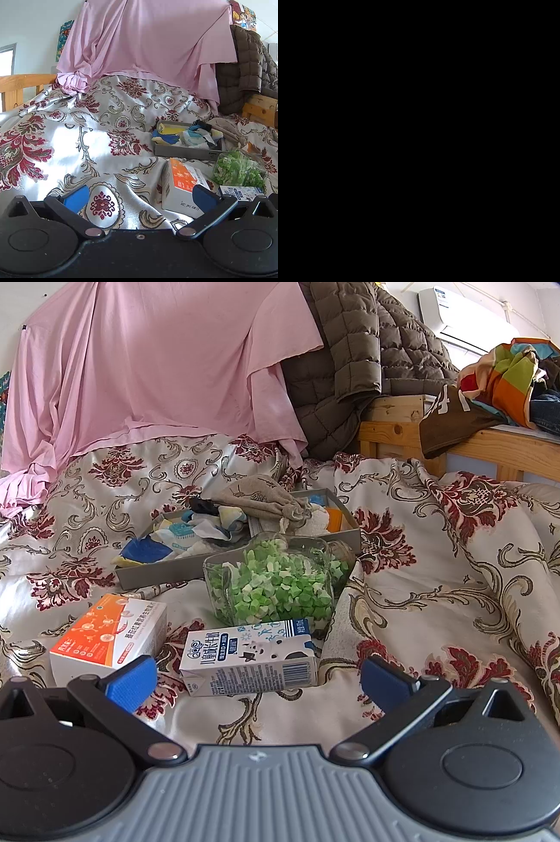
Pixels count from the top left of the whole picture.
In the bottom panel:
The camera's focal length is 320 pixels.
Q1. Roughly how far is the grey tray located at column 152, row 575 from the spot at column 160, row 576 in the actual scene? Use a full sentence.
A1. In the real scene, the grey tray located at column 152, row 575 and the spot at column 160, row 576 are separated by 0.5 inches, point to point.

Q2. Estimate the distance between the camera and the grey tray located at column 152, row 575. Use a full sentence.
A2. Measured from the camera, the grey tray located at column 152, row 575 is 16.8 inches away.

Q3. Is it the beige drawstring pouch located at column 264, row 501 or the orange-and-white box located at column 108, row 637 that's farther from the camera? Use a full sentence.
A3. In terms of distance to the camera, between the beige drawstring pouch located at column 264, row 501 and the orange-and-white box located at column 108, row 637 the larger belongs to the beige drawstring pouch.

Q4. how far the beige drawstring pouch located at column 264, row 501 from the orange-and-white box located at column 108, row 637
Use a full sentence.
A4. The 3D distance between the beige drawstring pouch located at column 264, row 501 and the orange-and-white box located at column 108, row 637 comes to 11.0 inches.

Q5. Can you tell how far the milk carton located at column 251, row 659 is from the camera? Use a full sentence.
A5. The milk carton located at column 251, row 659 lies at roughly 9.8 inches from the camera.

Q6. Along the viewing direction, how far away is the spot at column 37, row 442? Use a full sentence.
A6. The picture puts the spot at column 37, row 442 at a depth of 35.7 inches.

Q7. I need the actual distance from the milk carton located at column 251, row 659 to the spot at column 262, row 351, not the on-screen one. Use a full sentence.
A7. In the real scene, the milk carton located at column 251, row 659 and the spot at column 262, row 351 are separated by 37.2 inches, point to point.

